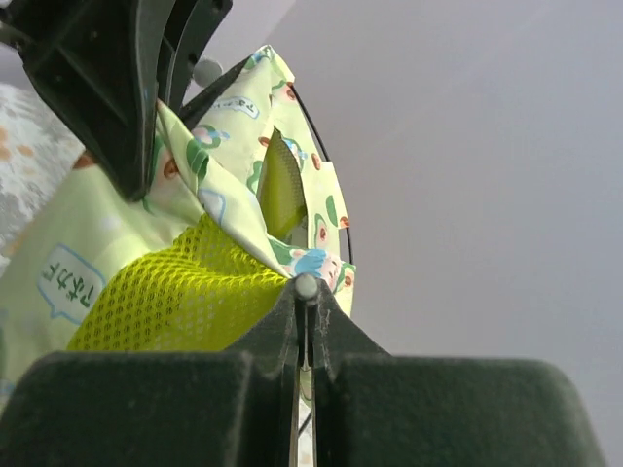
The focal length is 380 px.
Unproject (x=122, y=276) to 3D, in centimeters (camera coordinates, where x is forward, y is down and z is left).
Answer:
(16.3, 1.7, 8.2)

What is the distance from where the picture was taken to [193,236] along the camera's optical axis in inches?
7.14

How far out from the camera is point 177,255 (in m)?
0.177

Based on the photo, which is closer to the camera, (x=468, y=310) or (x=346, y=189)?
(x=468, y=310)

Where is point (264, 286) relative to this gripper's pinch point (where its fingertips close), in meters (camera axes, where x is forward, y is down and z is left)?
(0.007, 0.001, 0.018)

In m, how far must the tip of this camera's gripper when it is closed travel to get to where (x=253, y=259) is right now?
0.035

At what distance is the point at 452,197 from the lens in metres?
0.671

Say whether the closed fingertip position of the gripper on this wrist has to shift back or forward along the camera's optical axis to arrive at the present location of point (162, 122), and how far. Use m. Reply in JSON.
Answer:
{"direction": "forward", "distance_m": 0.041}

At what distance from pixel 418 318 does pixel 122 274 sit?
0.645 meters

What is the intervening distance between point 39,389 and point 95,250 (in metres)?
0.155

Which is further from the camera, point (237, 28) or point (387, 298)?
point (237, 28)

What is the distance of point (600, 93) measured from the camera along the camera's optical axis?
20.98 inches

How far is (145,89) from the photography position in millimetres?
182

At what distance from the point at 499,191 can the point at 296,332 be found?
62.1 cm

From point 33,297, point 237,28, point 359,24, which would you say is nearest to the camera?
point 33,297

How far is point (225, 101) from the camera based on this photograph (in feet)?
0.832

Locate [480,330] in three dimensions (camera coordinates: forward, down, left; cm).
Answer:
(65.9, 16.0, -29.2)

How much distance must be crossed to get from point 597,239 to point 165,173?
1.990ft

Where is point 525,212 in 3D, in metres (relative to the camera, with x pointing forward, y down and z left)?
(0.603, -0.040, -0.339)

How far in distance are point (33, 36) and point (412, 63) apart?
2.098 ft

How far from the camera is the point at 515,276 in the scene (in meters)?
0.619

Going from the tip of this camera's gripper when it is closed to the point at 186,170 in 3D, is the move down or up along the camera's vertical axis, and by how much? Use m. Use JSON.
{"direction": "up", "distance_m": 0.051}

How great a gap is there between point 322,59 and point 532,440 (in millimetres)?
870

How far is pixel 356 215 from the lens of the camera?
31.03 inches

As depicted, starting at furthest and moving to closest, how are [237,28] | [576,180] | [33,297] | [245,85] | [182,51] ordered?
[237,28]
[576,180]
[245,85]
[182,51]
[33,297]

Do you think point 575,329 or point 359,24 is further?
point 359,24

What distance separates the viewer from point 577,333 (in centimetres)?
57.2
